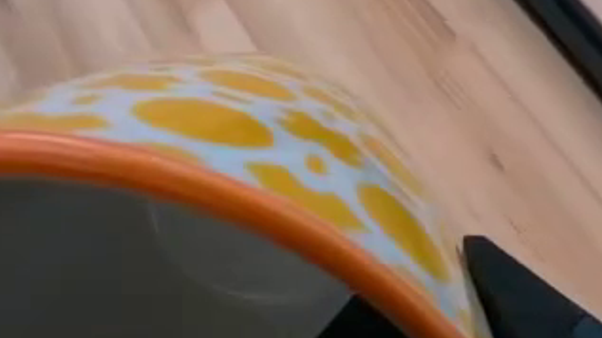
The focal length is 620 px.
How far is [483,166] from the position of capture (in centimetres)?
30.9

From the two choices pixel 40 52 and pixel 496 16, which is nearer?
pixel 496 16

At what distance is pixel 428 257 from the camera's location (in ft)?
0.253

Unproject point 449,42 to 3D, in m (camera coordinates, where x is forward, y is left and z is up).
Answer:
(0.330, -0.082, 0.070)

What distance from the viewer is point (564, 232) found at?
0.293 metres

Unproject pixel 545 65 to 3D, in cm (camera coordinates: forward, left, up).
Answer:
(31.6, -13.2, 5.6)

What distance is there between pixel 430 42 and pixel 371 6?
0.133ft

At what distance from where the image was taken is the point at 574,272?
28.7 centimetres

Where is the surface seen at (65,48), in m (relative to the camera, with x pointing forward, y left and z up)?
(0.377, 0.134, 0.070)

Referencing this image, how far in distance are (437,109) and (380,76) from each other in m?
0.036

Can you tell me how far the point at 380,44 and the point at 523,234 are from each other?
0.128m

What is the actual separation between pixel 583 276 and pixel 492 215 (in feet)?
0.174

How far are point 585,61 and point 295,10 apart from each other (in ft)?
0.534

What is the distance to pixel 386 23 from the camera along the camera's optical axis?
34.0cm

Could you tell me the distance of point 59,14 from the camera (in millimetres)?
384

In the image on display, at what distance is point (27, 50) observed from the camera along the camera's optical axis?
1.251ft

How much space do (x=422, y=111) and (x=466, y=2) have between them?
6.9cm

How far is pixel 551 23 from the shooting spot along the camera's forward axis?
308mm

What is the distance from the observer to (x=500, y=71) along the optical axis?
320mm
